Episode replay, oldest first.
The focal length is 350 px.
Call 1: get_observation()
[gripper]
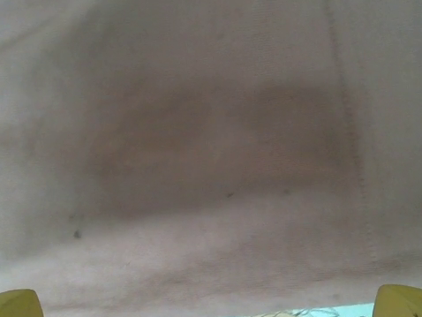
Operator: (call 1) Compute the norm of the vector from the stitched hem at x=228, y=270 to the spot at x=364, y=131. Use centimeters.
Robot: Approximately 7.3 cm.
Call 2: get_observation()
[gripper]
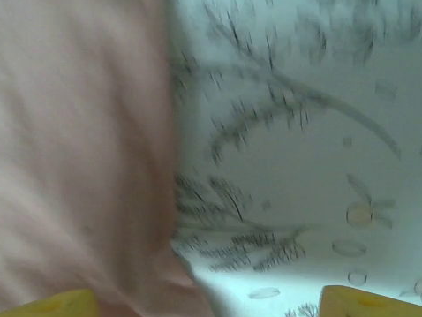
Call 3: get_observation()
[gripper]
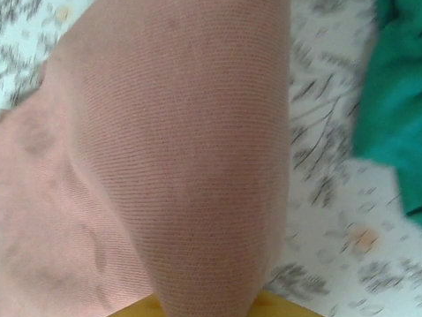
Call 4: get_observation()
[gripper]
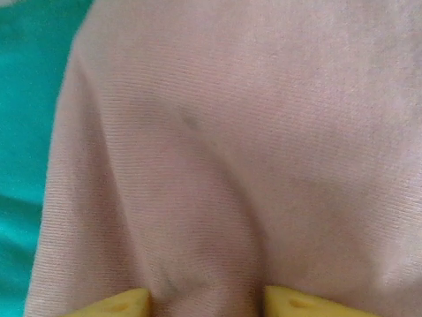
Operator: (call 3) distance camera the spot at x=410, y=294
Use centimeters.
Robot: Approximately 18.9 cm.
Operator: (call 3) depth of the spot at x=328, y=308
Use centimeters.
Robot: Approximately 19.4 cm.
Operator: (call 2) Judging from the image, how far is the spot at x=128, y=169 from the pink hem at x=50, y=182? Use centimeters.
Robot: Approximately 2.8 cm.
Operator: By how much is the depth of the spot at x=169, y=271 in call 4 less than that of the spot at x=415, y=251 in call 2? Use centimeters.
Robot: 3.8 cm.
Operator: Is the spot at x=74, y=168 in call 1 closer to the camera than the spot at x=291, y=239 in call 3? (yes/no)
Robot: Yes.
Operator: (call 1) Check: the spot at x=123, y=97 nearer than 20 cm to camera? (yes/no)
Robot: Yes.
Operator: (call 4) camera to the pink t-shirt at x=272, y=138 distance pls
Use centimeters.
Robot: Approximately 8.0 cm.
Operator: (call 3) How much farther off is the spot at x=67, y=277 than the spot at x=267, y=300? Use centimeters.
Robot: Approximately 11.1 cm.
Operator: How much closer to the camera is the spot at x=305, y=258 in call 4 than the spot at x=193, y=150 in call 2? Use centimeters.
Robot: 3.7 cm.
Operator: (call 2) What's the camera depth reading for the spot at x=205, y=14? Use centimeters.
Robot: Approximately 11.4 cm.
